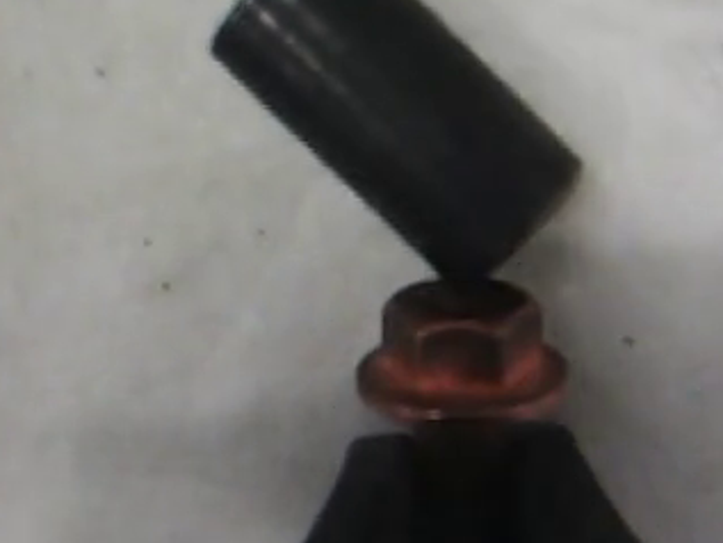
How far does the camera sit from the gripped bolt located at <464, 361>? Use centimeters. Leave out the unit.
10.3
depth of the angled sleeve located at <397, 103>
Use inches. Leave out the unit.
4.1
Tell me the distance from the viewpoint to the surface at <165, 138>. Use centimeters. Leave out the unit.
12.3
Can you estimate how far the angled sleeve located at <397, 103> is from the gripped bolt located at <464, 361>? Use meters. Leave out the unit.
0.025
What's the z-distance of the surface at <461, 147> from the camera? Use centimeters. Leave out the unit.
10.4
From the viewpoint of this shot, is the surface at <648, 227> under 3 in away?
no
